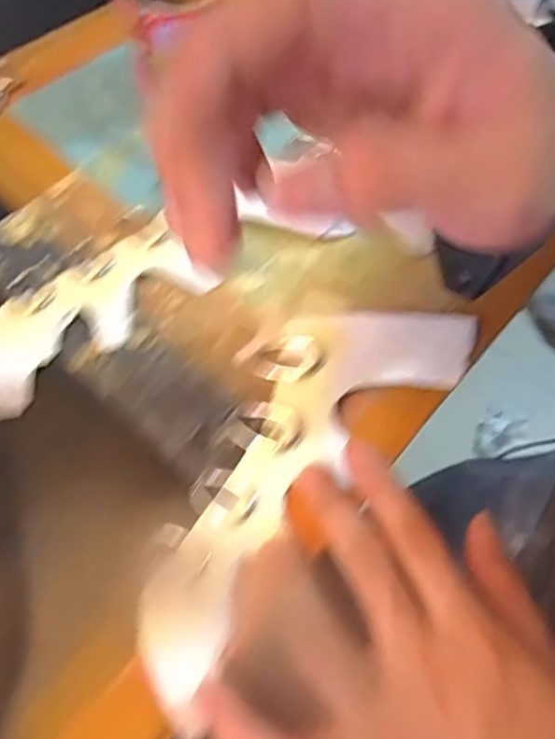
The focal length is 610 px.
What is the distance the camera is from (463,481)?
0.50 m

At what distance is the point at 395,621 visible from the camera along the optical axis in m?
0.22

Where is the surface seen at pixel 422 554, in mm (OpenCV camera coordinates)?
(56, 71, 235)

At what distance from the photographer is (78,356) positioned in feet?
0.99

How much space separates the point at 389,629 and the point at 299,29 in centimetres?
19.5

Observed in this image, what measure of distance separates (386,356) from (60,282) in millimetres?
170

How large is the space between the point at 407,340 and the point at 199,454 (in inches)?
4.56

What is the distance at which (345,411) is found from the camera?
0.29 metres

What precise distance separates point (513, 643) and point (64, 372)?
0.742ft

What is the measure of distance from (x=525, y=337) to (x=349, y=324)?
964 millimetres

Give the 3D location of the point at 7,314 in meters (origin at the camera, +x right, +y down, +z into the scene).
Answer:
(-0.135, -0.028, 0.307)

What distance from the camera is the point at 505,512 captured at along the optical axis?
436mm

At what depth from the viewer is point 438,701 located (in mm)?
213

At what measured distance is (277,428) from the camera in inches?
11.22

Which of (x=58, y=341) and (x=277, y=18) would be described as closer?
(x=277, y=18)

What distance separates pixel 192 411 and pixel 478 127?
187mm

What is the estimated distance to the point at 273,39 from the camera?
0.13 m

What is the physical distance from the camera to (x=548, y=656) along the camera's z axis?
229 mm

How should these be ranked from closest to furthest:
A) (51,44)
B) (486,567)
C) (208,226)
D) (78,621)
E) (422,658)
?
(208,226) < (422,658) < (486,567) < (78,621) < (51,44)

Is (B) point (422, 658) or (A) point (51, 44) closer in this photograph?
(B) point (422, 658)

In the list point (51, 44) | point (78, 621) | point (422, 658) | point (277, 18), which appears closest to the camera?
point (277, 18)

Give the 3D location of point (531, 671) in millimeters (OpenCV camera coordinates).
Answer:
(90, 107, 220)

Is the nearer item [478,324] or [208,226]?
[208,226]
